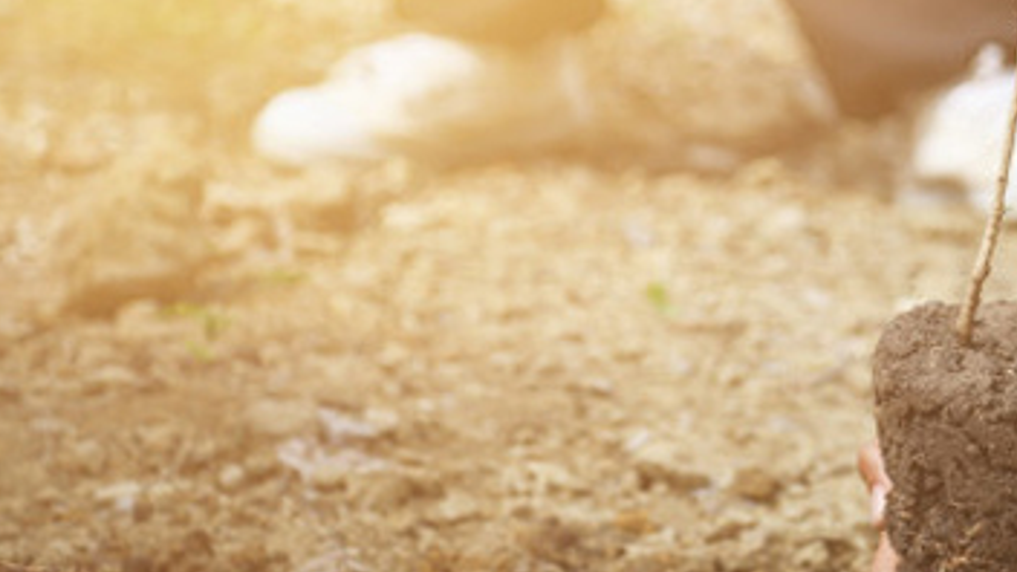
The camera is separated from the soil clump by 1.1 meters.
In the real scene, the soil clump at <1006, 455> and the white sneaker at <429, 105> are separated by 0.9 meters, point to point.
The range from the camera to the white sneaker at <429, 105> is 1.9 meters.
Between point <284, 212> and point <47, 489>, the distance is 0.4 meters.
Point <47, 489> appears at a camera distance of 1.3 meters.
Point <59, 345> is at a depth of 1.5 meters.
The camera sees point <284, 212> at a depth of 1.7 meters.
